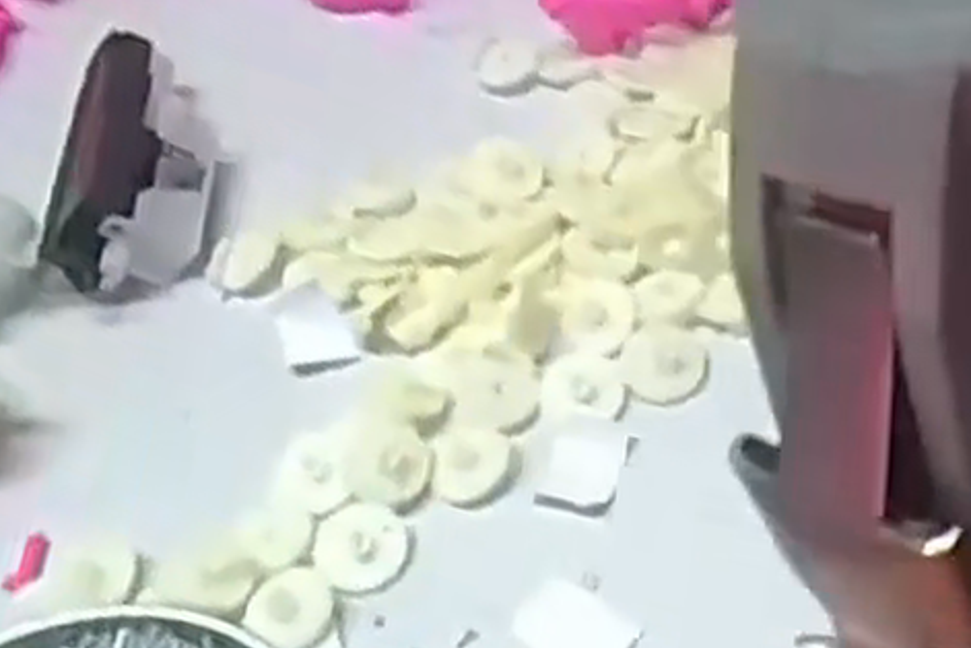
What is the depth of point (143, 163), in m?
0.486
